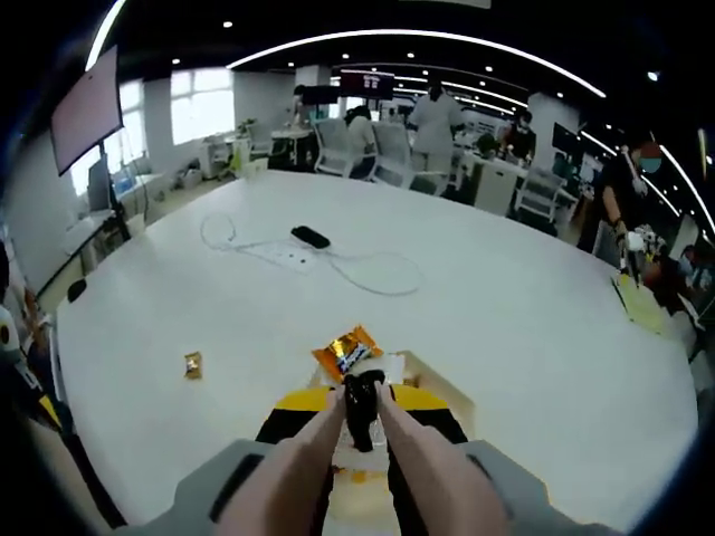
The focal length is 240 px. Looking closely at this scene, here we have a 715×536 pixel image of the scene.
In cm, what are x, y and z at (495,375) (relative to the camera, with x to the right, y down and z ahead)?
(19.8, 14.6, 28.7)

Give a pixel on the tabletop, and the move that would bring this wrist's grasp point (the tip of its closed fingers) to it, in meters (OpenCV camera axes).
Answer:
[536,335], offset (0.316, 0.054, 0.216)

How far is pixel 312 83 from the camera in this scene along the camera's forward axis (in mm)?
4361

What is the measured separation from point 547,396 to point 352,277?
0.410m

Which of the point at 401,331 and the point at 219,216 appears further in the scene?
the point at 219,216

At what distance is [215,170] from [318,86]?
2510 mm

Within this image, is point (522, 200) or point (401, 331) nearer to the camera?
point (401, 331)

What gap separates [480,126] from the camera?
4.147 meters

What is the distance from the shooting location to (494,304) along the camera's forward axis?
1.332 feet

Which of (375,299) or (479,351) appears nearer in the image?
(479,351)

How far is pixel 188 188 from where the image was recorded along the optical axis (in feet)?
11.242

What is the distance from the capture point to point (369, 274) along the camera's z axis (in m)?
0.455

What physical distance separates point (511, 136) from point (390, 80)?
2031mm

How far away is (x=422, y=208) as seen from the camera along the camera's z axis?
2.447ft

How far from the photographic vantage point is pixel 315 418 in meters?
0.073

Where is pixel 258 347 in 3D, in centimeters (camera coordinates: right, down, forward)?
(-14.9, 10.3, 31.1)

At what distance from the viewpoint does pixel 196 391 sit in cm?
23.9

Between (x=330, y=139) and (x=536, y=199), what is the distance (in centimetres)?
223.9
